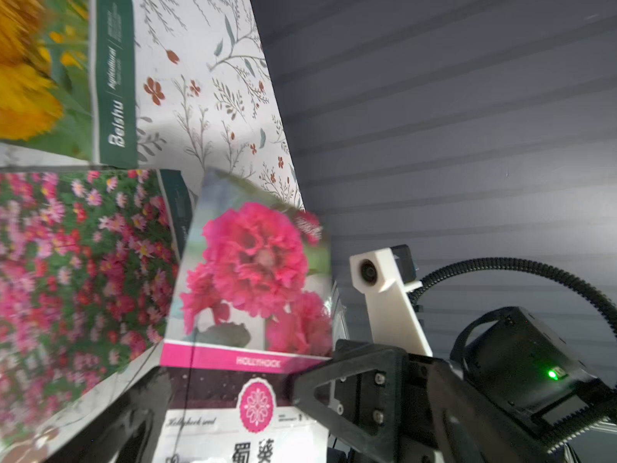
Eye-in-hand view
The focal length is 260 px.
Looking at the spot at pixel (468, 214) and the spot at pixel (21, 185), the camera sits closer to the spot at pixel (21, 185).
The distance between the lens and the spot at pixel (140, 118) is 6.9 inches.
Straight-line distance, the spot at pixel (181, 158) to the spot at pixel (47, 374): 6.0 inches.
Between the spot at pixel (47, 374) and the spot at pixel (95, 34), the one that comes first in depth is the spot at pixel (47, 374).
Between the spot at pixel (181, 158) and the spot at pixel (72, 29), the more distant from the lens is the spot at pixel (181, 158).
